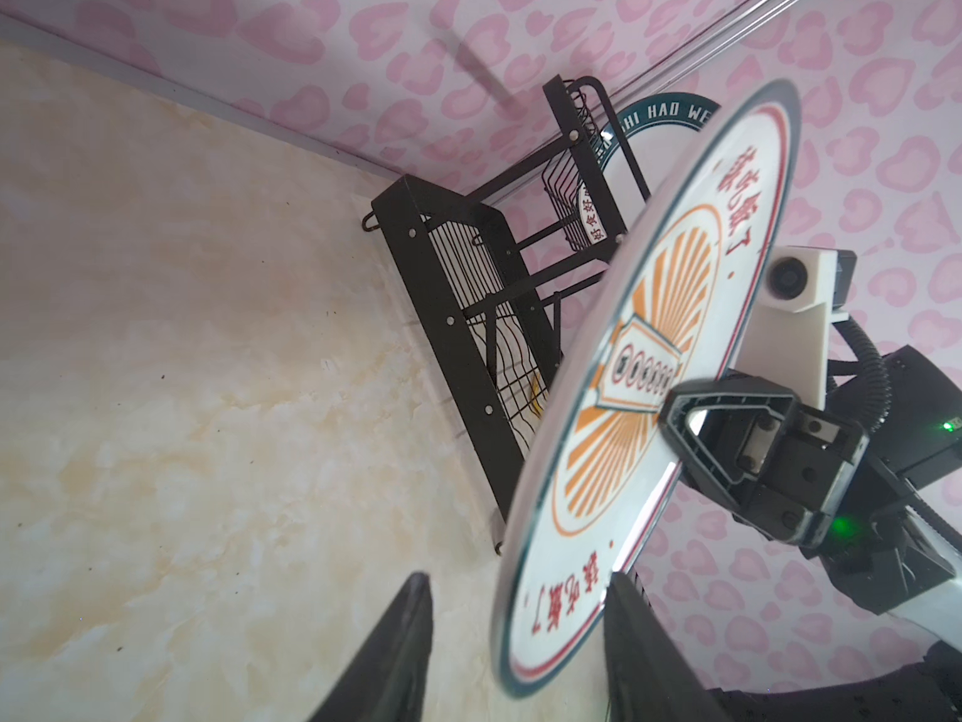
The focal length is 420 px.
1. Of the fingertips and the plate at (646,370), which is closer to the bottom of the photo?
the fingertips
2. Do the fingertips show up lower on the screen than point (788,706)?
no
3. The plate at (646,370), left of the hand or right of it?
right
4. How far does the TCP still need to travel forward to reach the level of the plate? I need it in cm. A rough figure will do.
6 centimetres
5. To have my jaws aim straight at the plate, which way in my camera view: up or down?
up
